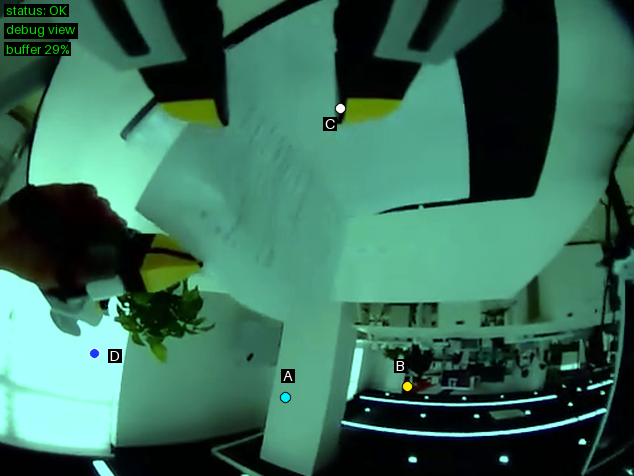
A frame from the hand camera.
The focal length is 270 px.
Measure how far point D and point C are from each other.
2.75 meters
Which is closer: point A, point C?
point C
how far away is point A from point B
4.52 meters
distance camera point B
5.74 meters
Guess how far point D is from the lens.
1.60 meters
